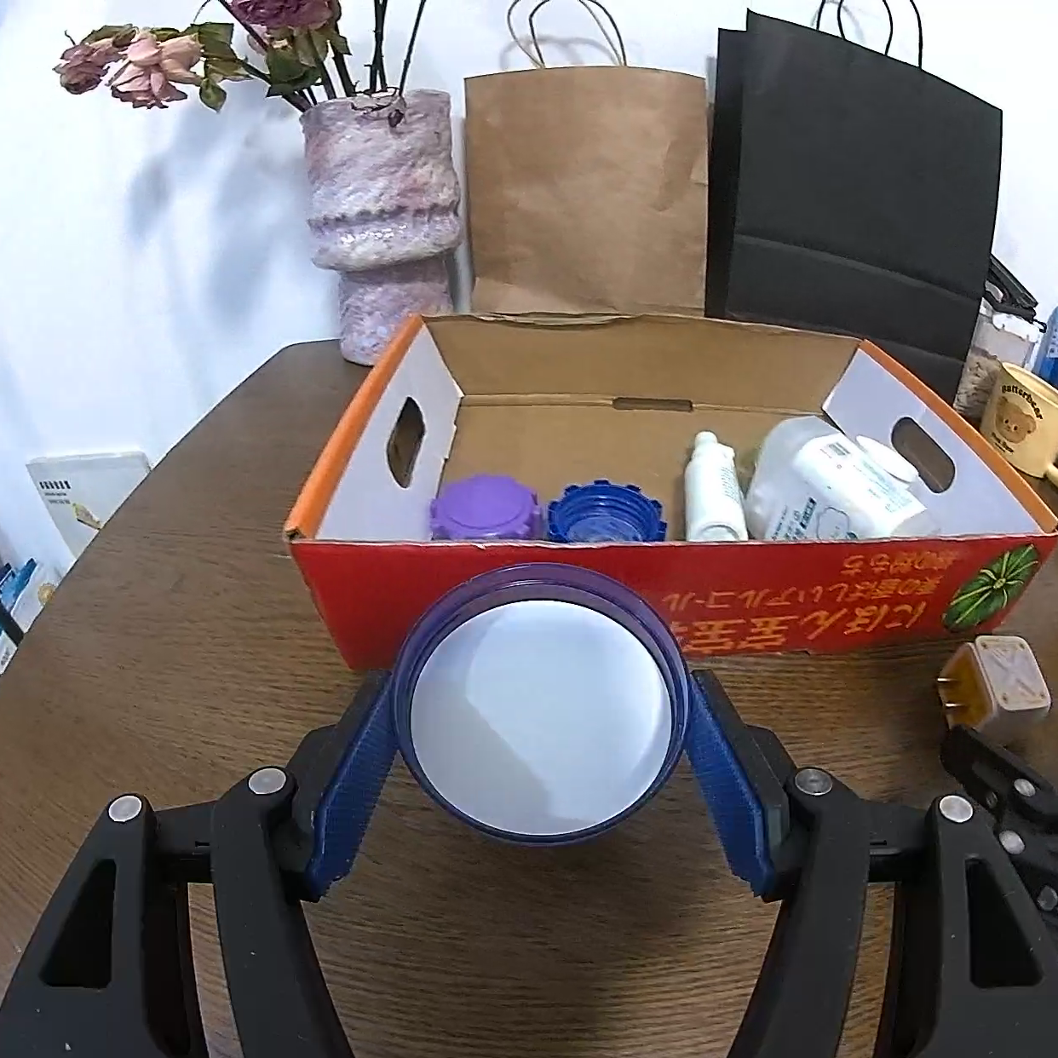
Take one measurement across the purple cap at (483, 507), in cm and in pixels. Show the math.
Physical size ≈ 5.1 cm
Opposite edges: (430, 507), (539, 507)
Apparent size = 539 - 430 = 109 px
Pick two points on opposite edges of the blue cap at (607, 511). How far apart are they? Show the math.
Physical size ≈ 5.2 cm
Opposite edges: (549, 511), (662, 511)
Apparent size = 662 - 549 = 113 px
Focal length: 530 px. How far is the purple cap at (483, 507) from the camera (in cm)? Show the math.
Distance = focal length · physical size / apparent size = 530 · 5.1 / 109 = 24.8 cm
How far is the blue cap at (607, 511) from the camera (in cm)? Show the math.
Distance = focal length · physical size / apparent size = 530 · 5.2 / 113 = 24.4 cm
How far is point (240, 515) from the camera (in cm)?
27.2
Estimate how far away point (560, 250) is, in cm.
39.0
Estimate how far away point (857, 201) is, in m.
0.288
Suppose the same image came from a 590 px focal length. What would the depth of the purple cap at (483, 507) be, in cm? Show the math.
Distance = focal length · physical size / apparent size = 590 · 5.1 / 109 = 27.6 cm
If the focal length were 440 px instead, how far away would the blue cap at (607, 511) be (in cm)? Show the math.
Distance = focal length · physical size / apparent size = 440 · 5.2 / 113 = 20.2 cm
